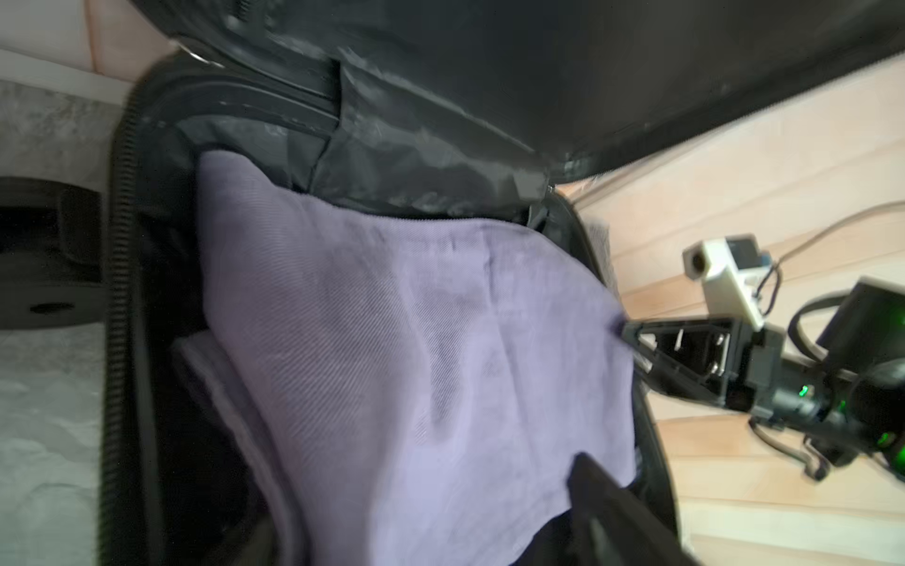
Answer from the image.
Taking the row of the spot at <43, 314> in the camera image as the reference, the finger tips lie below it.
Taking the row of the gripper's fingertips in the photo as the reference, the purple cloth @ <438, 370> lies above it.
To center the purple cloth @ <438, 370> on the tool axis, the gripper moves 1 millimeter left and 43 millimeters down.
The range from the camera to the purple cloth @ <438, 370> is 199 millimeters.
